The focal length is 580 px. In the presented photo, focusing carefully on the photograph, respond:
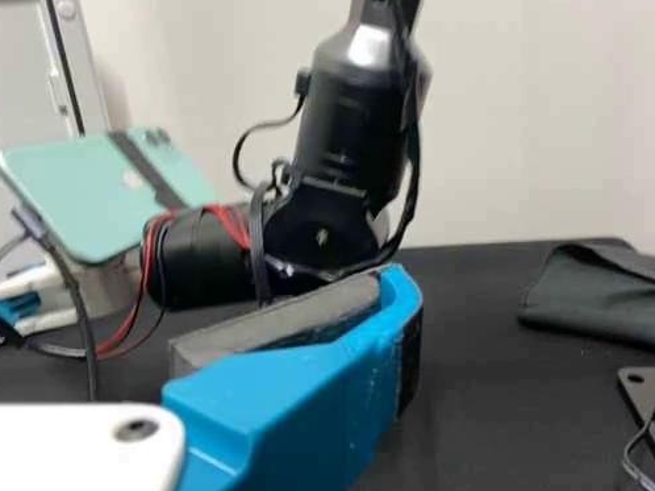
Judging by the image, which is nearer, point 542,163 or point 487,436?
point 487,436

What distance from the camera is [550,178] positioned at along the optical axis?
66.7 centimetres

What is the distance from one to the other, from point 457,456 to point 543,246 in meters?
0.37

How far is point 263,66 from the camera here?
0.66m

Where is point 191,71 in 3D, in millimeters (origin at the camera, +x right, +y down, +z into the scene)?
(-156, -199, 666)

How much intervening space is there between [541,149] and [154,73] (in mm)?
444

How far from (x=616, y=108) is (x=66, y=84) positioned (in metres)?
0.56

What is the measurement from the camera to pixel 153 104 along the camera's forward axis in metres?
0.68

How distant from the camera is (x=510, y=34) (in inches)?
24.30

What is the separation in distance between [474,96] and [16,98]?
1.514ft

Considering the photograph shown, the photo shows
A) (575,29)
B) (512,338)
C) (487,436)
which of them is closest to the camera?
(487,436)

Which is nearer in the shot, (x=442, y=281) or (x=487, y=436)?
(x=487, y=436)

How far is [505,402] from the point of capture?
1.353 feet

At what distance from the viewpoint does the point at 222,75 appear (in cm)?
66.6

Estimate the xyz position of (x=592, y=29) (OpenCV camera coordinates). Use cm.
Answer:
(27.3, -22.3, 61.1)

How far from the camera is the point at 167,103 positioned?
0.68 metres

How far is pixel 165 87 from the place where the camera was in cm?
67.3

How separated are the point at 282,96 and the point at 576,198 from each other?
0.35 metres

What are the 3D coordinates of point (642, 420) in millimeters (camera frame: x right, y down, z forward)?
(190, 105, 369)

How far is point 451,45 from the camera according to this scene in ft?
2.05

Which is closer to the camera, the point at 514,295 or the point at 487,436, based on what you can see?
the point at 487,436

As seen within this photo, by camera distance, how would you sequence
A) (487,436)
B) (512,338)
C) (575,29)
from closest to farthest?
(487,436) → (512,338) → (575,29)

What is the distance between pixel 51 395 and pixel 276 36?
0.42 metres
